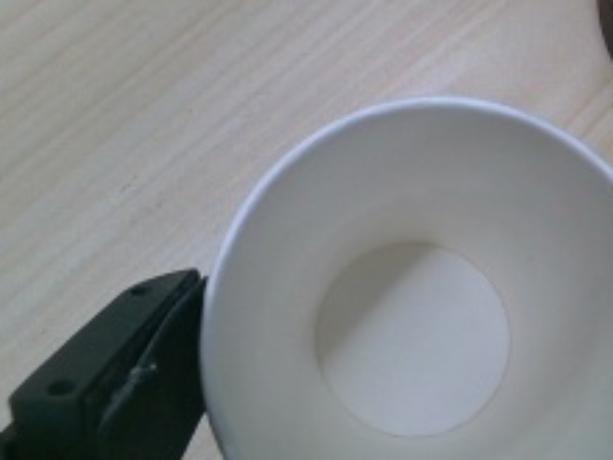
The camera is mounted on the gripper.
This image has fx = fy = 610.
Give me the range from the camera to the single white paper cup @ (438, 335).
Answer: 5.3in, roughly.
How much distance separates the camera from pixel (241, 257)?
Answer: 3.5in from the camera.
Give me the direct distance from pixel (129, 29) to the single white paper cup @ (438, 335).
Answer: The distance is about 5.2in.
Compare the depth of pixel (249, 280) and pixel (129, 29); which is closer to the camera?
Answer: It looks like pixel (249, 280) is nearer.
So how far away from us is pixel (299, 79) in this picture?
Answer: Its depth is about 7.3in.
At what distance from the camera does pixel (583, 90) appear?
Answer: 6.8in from the camera.
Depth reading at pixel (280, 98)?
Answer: Its depth is about 7.2in.
